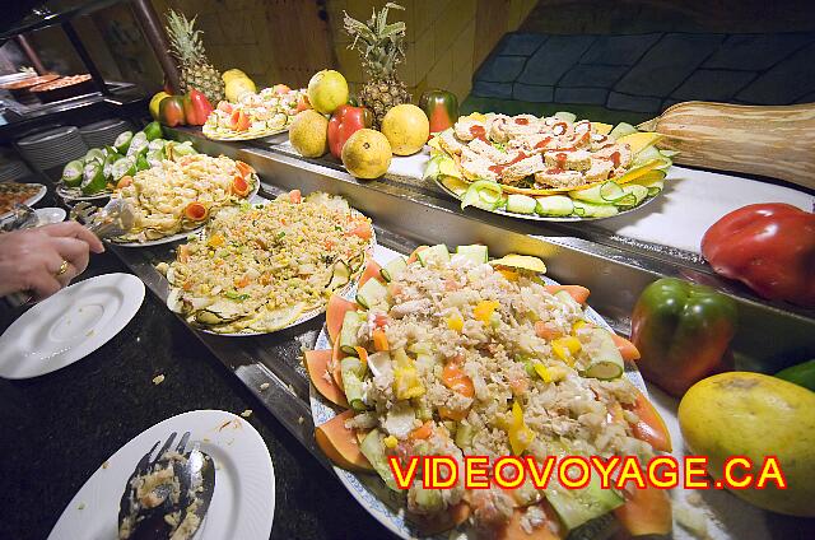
Q1. Give an estimate of the distance between the green pepper at pixel column 681, row 333 and the red bell pepper at pixel column 347, row 126.
A1. Somewhere around 21.6 inches.

Q2. teleop here, will the green pepper at pixel column 681, row 333 fit between the pads at 5 inches open? True or false?
A2. true

Q3. Tell me how long the pineapple at pixel column 192, row 57 is, end to end.
A3. It's about 10.4 inches long.

Q4. gripper aperture needed for the cucumber slice at pixel column 582, row 502?
A4. I'd estimate 1.3 inches.

Q5. Report the longest visible dimension of the red bell pepper at pixel column 347, row 126.
A5. 3.5 inches end to end.

Q6. How far is the green pepper at pixel column 681, row 333 from where the picture was taken?
A6. The green pepper at pixel column 681, row 333 sits about 13.2 inches away.

Q7. the papaya slice at pixel column 650, row 424 or the red bell pepper at pixel column 347, row 126 nearer to camera
A7. That's the papaya slice.

